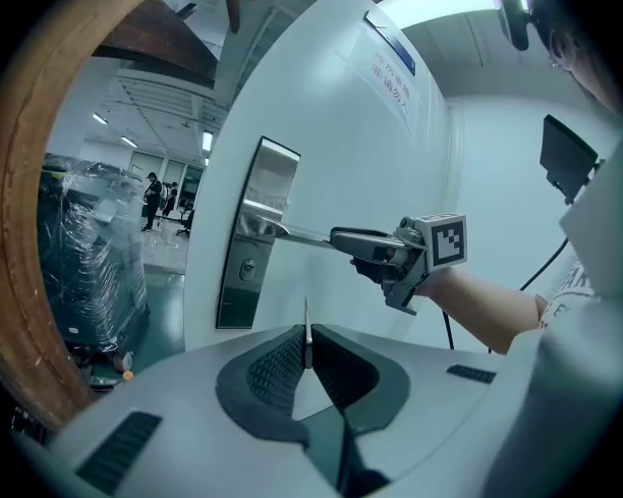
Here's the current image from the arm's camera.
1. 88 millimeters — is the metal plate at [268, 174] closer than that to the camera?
No
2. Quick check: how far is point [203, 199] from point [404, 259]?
284 millimeters
